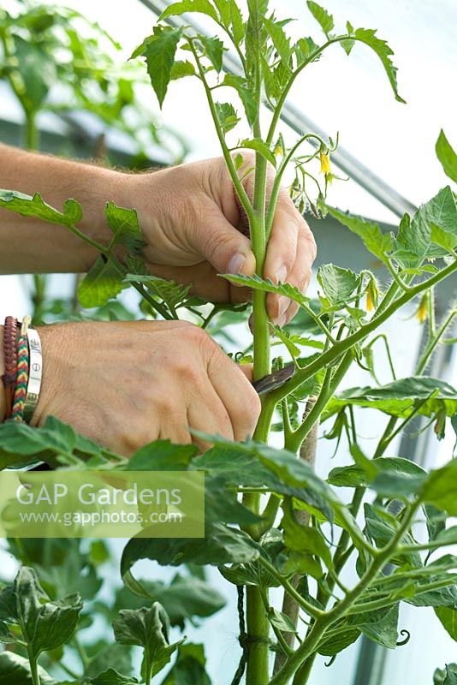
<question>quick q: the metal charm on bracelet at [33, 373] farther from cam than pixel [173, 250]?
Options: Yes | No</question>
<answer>No</answer>
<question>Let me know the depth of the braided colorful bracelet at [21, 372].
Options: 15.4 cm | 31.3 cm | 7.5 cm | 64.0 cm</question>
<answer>64.0 cm</answer>
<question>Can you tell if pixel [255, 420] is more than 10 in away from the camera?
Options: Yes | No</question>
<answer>Yes</answer>
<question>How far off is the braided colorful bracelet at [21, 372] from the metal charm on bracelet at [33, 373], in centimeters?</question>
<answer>0.6 cm</answer>
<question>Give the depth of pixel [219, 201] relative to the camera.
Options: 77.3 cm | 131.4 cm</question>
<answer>77.3 cm</answer>
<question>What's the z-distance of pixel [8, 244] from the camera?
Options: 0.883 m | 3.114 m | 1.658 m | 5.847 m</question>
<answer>0.883 m</answer>
